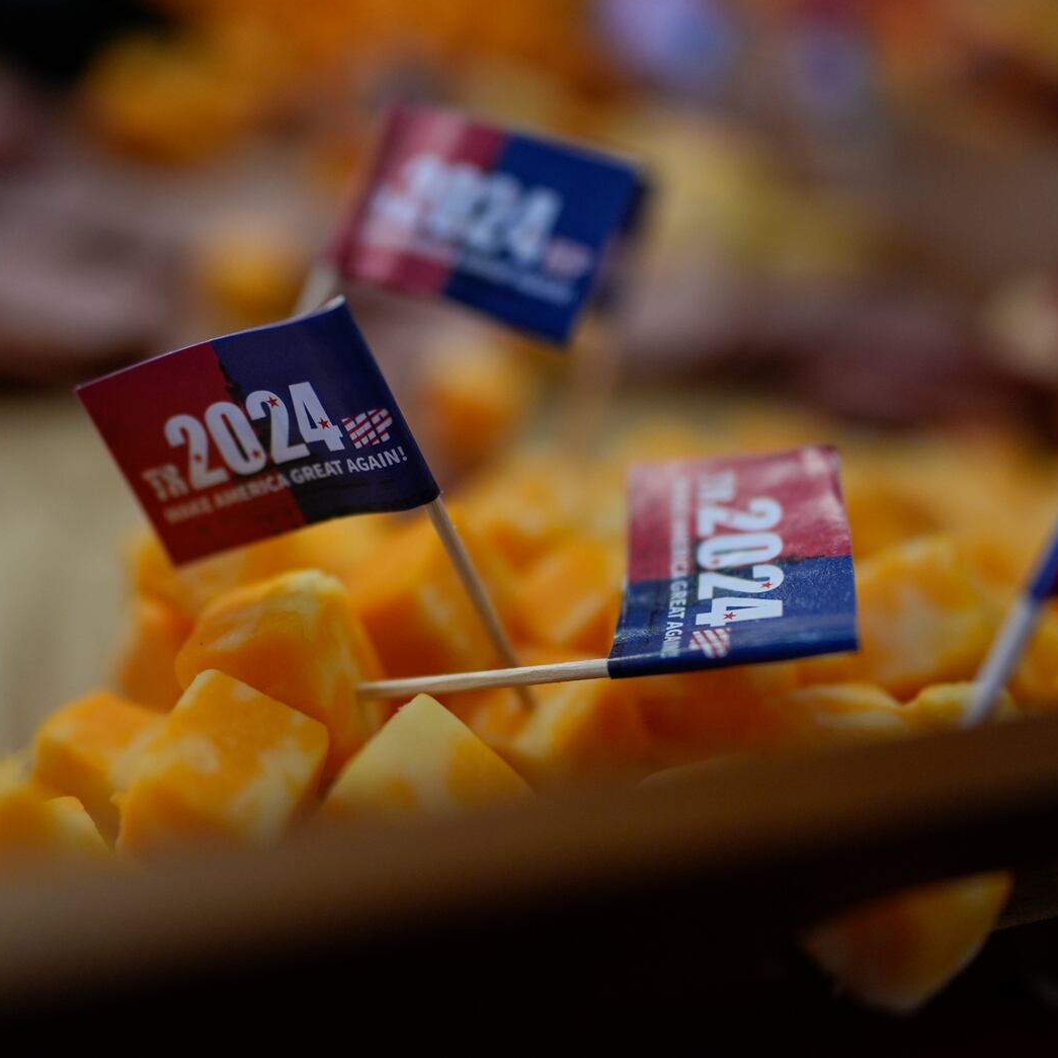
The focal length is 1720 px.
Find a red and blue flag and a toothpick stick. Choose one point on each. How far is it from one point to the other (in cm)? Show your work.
Red and blue flag: pixel (258, 433), depth: about 18.2 cm
Toothpick stick: pixel (481, 679), depth: about 18.1 cm
Offset across the image: about 3.5 cm
Depth offset = 18.2 - 18.1 = 0.1 cm
Distance = sqrt(offset across the image^2 + depth offset^2) = sqrt(3.5^2 + 0.1^2) = 3.5 cm
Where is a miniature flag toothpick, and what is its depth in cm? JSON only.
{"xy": [713, 574], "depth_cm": 18.0}
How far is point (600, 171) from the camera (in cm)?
22.6
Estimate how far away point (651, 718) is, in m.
0.192
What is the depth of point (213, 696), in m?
0.177
